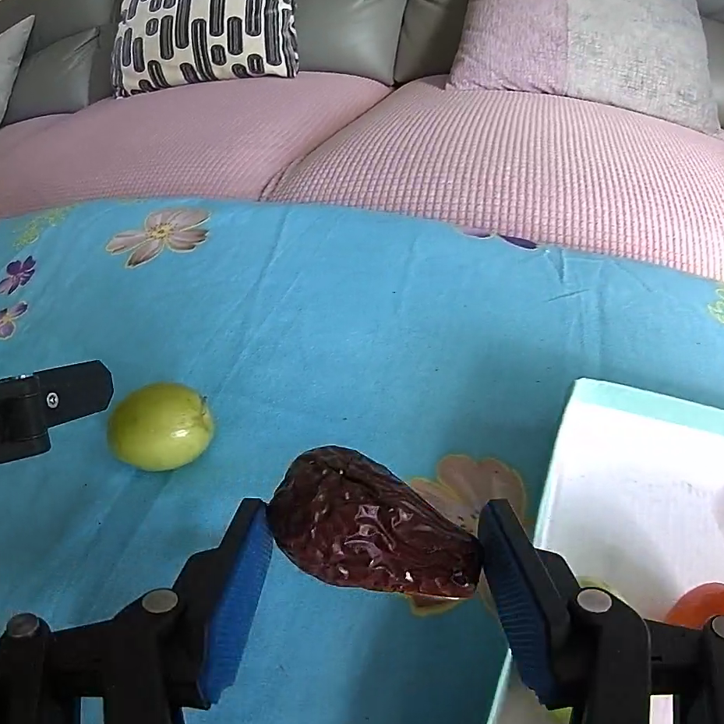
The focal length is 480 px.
Q1. At what distance from the camera does the wrinkled brown date at (344, 517) appear? Round it. Use a full sentence.
A1. From where the picture was taken, the wrinkled brown date at (344, 517) is about 11 cm away.

Q2. At what distance from the camera does the green fruit at (163, 426) appear? Round it. Use a full sentence.
A2. From where the picture was taken, the green fruit at (163, 426) is about 18 cm away.

Q3. At what distance from the camera does the orange at (704, 602) appear? Round it. Use a full sentence.
A3. From where the picture was taken, the orange at (704, 602) is about 12 cm away.

Q4. Looking at the wrinkled brown date at (344, 517), how wide is it? Round it. Use a full sentence.
A4. The estimated width of the wrinkled brown date at (344, 517) is 3 cm.

